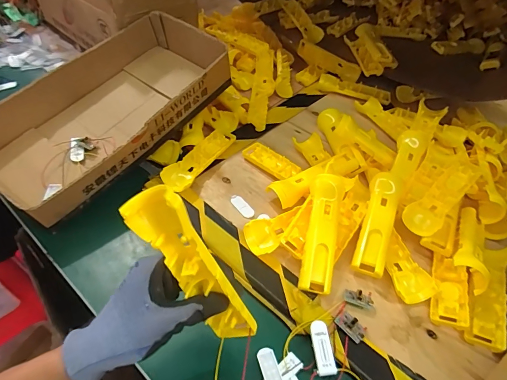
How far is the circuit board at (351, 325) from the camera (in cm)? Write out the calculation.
Edge pixels: (337, 315), (363, 340)
True size ≈ 4.3 cm
Size in pixels = √((363 - 337)² + (340 - 315)²) = 36 px
Focal length ≈ 350 px
Distance = focal length × true size / size in pixels = 350 × 4.3 / 36 = 41.8 cm
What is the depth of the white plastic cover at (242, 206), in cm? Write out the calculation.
Edge pixels: (232, 196), (252, 217)
True size ≈ 4.7 cm
Size in pixels = √((252 - 232)² + (217 - 196)²) = 29 px
Distance = focal length × true size / size in pixels = 350 × 4.7 / 29 = 56.7 cm
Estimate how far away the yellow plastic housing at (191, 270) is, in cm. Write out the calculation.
Edge pixels: (138, 193), (253, 334)
True size ≈ 15.4 cm
Size in pixels = √((253 - 138)² + (334 - 193)²) = 182 px
Distance = focal length × true size / size in pixels = 350 × 15.4 / 182 = 29.6 cm
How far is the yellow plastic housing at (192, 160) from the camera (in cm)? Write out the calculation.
Edge pixels: (165, 185), (232, 135)
True size ≈ 14.7 cm
Size in pixels = √((232 - 165)² + (185 - 135)²) = 84 px
Distance = focal length × true size / size in pixels = 350 × 14.7 / 84 = 61.2 cm
